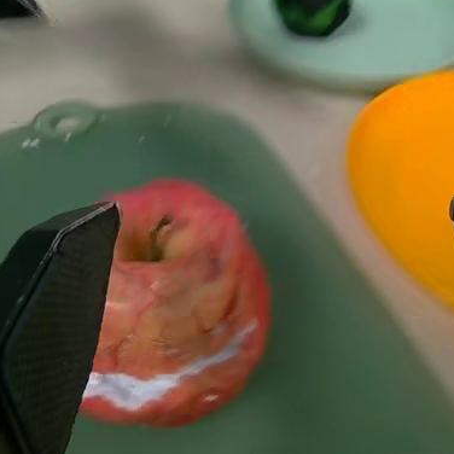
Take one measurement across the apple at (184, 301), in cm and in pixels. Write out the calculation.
True size ≈ 7.5 cm
Endpoints: (166, 425), (201, 189)
Size in pixels = sqrt((201 - 166)^2 + (425 - 189)^2) = 239 px
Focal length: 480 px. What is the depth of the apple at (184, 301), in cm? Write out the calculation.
Depth = focal length * true size / size in pixels = 480 * 7.5 / 239 = 15.1 cm
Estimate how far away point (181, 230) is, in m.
0.151
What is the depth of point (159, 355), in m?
0.140
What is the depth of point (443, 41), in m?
0.362
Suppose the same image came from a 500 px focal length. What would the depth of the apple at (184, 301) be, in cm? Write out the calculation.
Depth = focal length * true size / size in pixels = 500 * 7.5 / 239 = 15.7 cm
